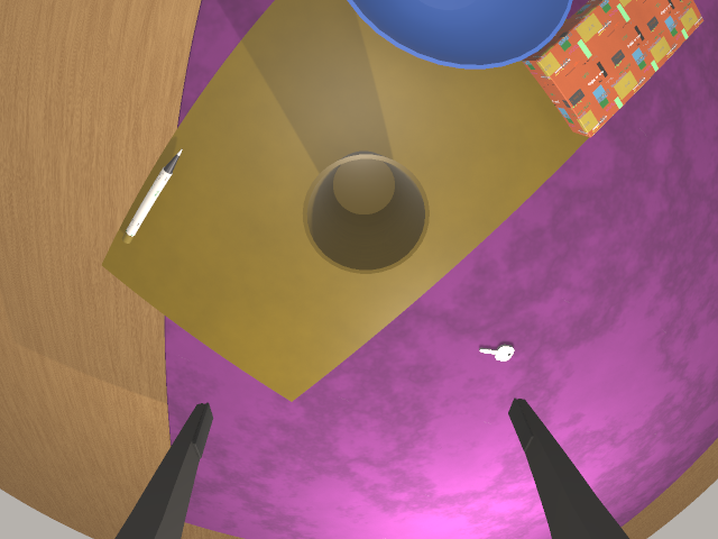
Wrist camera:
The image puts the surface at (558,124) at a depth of 30.2cm.
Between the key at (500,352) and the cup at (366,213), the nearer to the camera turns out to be the cup.
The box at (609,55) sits 24.1cm from the camera.
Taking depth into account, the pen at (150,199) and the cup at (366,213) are 20.3cm apart.
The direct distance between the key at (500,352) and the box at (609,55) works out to 32.6cm.
